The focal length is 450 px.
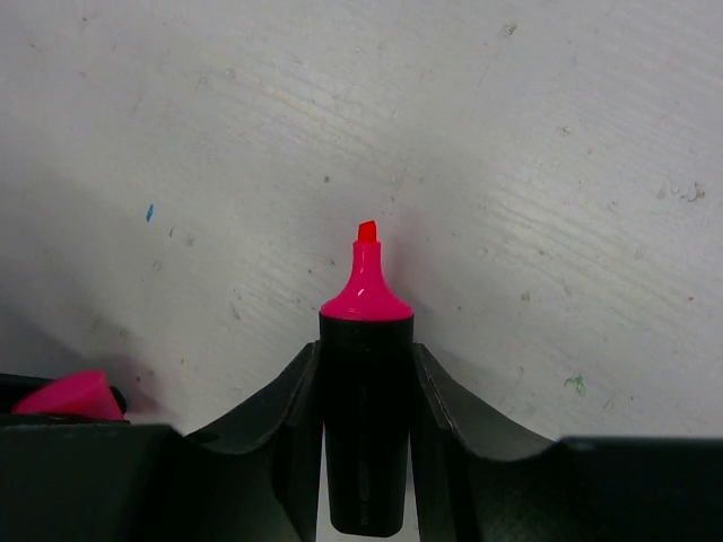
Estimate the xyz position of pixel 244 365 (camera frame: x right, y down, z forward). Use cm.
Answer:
(-4.6, 3.2, 16.2)

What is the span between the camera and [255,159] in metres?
0.150

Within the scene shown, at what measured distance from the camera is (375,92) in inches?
5.56

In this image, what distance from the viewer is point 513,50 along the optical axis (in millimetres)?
133

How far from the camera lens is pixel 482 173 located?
140 mm

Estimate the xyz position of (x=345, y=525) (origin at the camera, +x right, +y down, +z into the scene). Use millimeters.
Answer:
(-8, 78, 139)

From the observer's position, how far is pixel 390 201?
0.478 ft

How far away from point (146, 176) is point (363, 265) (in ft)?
0.296

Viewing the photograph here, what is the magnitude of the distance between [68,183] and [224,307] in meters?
0.074

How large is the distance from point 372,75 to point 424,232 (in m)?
0.053

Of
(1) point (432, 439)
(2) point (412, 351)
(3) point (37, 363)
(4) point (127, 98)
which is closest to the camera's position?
(1) point (432, 439)

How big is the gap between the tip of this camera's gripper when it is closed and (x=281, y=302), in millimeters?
32

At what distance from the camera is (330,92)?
14.3 cm

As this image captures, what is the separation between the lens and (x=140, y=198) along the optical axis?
0.519 feet

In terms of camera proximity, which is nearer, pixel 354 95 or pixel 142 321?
pixel 354 95

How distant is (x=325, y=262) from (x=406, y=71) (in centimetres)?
6.6

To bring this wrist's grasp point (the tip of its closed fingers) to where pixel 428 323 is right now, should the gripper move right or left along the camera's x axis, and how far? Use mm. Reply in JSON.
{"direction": "right", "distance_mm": 21}

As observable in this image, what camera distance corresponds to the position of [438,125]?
140 mm

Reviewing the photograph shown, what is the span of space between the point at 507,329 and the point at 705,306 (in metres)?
0.060

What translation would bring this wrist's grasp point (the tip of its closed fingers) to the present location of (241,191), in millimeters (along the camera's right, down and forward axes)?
(-43, -48, 3)

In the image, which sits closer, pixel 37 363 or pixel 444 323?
pixel 444 323

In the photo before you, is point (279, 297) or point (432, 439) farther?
point (279, 297)

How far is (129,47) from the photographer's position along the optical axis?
0.494ft

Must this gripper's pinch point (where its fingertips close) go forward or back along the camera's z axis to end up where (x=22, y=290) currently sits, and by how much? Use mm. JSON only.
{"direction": "forward", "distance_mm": 22}

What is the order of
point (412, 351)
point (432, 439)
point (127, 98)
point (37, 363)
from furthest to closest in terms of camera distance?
point (37, 363) > point (127, 98) > point (412, 351) > point (432, 439)

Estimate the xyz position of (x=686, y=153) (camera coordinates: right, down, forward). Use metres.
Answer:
(0.094, -0.037, 0.131)

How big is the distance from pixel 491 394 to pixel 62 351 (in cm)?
16.4
